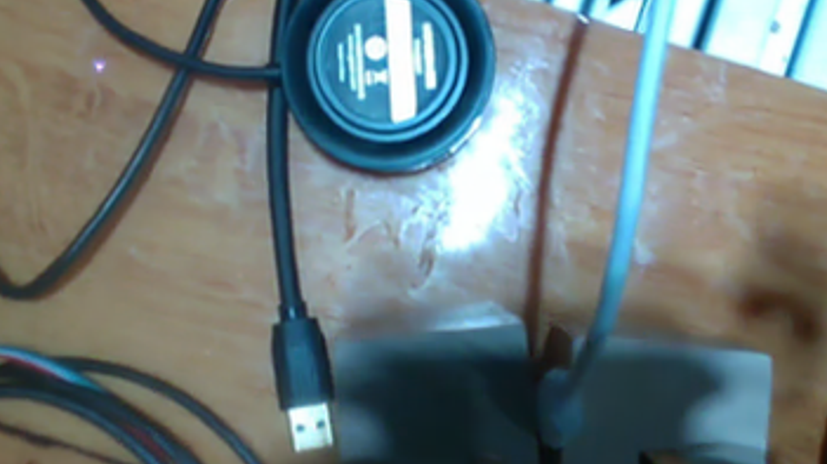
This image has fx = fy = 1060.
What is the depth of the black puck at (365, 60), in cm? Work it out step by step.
True size ≈ 5.7 cm
Opposite edges: (286, 52), (490, 75)
Size in the image = √((490 - 286)² + (75 - 52)²) = 205 px
Distance from the camera = focal length · true size / size in the image = 1060 · 5.7 / 205 = 29.5 cm
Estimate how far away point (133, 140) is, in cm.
31.7
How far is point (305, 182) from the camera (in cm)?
31.5
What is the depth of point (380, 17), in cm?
29.3
